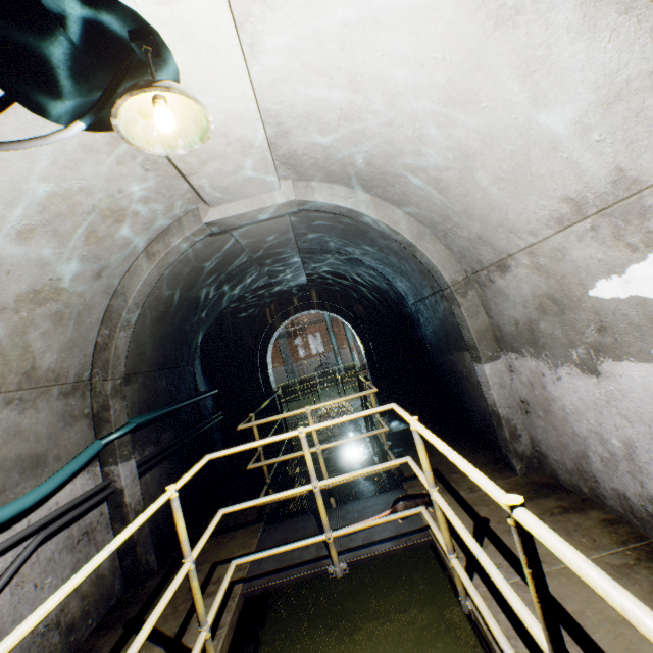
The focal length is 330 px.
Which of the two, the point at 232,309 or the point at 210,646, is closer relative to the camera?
the point at 210,646

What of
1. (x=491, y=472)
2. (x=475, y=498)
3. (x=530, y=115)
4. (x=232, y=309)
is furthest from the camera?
(x=232, y=309)

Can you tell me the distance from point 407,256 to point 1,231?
13.8ft

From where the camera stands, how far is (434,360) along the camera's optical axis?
5.99 m

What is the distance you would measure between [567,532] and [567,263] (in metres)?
2.09

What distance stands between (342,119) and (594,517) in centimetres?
382

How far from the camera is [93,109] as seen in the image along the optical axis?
173 cm

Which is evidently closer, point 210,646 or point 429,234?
point 210,646

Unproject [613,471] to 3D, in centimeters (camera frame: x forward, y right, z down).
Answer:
(249, 219, 111)

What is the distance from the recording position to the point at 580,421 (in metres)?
2.70

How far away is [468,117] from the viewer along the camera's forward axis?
2.13m

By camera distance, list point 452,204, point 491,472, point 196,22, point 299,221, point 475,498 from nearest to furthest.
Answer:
1. point 196,22
2. point 452,204
3. point 475,498
4. point 491,472
5. point 299,221

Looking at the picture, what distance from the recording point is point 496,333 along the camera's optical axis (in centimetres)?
355

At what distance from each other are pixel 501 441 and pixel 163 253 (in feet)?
14.4

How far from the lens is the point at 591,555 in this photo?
230 cm

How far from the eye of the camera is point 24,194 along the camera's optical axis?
2268 millimetres

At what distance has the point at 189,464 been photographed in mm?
5441

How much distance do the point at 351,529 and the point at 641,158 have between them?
3240 millimetres

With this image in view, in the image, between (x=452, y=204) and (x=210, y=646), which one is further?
(x=452, y=204)

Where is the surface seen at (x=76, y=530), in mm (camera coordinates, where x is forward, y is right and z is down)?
(3057, -2345, 1906)

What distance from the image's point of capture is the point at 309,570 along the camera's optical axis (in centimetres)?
297

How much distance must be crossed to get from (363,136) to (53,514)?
13.6 feet

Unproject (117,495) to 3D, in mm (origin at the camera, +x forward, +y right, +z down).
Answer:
(3514, -2245, 1817)
